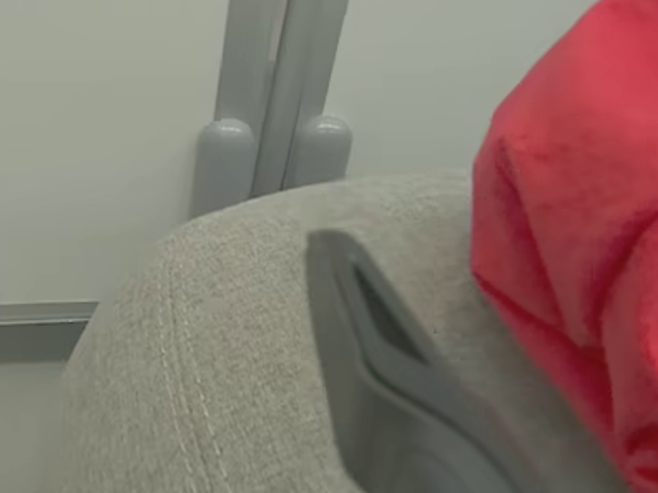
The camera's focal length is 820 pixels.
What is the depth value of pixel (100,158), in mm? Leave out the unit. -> 542
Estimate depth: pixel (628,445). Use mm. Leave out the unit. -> 146
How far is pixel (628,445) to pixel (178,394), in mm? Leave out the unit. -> 116
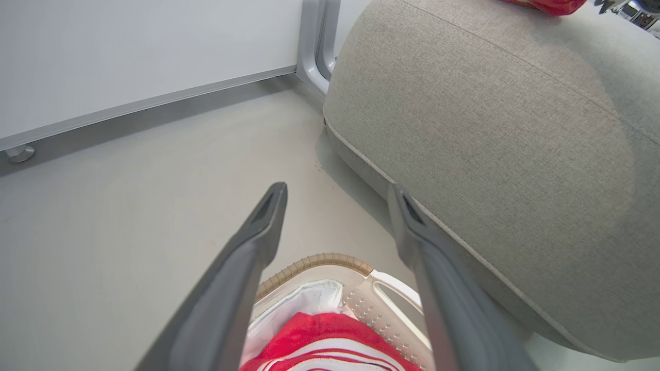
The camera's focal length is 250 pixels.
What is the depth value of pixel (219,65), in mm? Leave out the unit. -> 502
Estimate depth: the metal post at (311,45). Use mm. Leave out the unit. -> 592
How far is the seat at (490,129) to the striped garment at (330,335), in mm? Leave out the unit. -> 278
